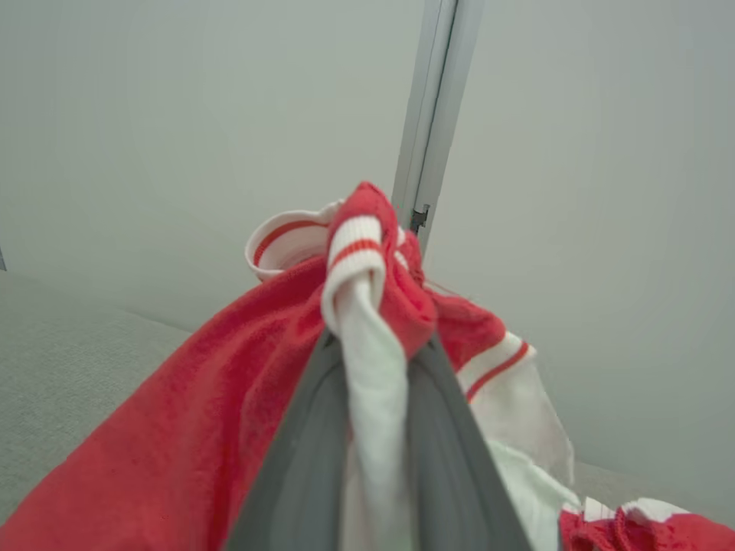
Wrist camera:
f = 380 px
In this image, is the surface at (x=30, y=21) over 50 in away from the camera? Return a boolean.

False

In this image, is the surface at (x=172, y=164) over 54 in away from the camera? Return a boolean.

False

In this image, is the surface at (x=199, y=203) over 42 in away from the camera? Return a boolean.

False

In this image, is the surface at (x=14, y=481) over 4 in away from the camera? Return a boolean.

True

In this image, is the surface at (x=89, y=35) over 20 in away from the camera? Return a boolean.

True

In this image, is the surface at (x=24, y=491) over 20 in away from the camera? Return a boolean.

False

